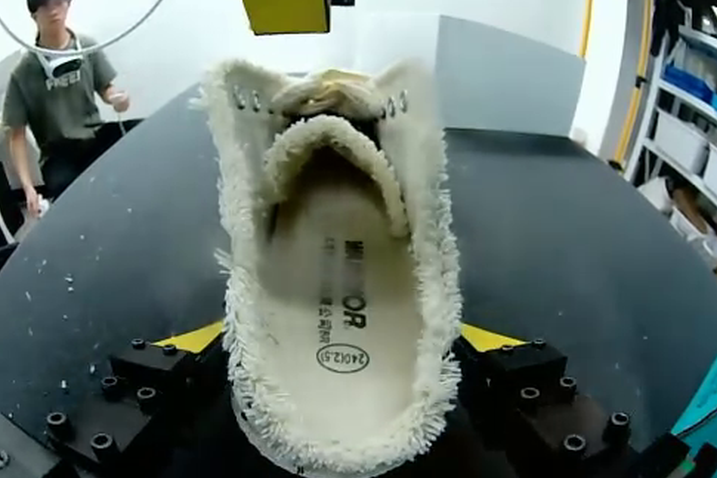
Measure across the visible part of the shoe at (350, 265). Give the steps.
Physical span ≈ 7.2 cm
Edges: (226, 277), (459, 255)
Apparent span = sqrt((459 - 226)^2 + (277 - 255)^2) = 234 px
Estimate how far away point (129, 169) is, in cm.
25.3
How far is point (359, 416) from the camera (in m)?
0.080
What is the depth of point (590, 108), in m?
1.565
